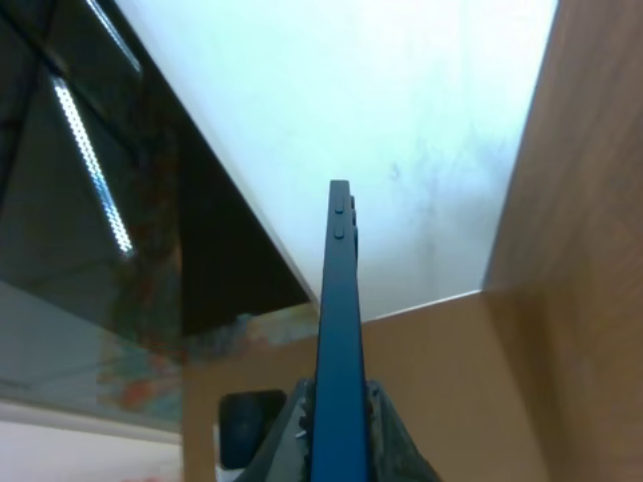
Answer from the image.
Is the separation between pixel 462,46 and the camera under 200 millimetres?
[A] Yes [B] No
B

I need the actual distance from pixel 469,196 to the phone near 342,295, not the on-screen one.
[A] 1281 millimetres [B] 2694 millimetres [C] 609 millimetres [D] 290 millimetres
C

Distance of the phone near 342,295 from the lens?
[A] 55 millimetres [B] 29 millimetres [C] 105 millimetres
C

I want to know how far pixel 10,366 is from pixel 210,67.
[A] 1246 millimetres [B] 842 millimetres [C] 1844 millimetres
A

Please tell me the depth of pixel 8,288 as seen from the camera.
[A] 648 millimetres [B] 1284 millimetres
B

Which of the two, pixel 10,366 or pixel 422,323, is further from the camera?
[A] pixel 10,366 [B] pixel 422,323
A

